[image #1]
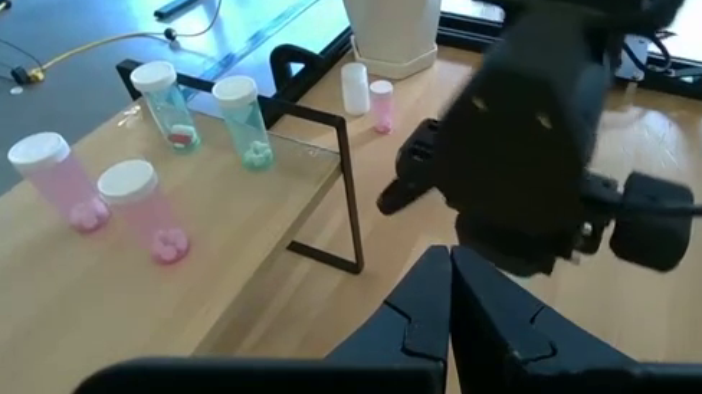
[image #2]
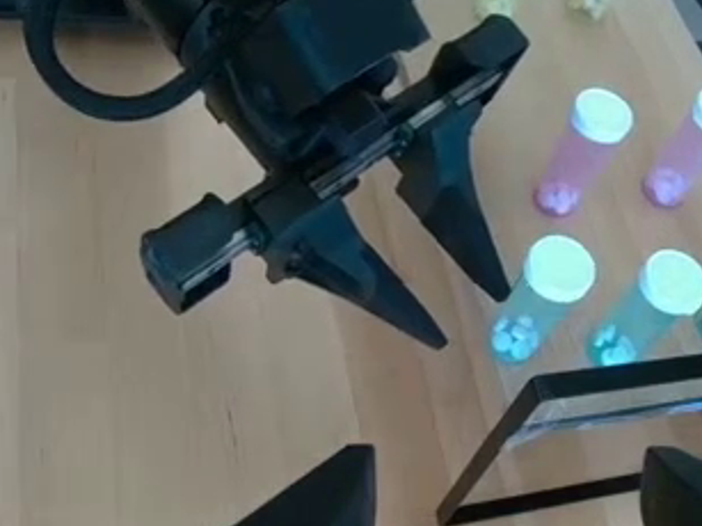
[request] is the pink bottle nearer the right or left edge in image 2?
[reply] right
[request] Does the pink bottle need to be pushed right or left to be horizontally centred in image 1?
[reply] right
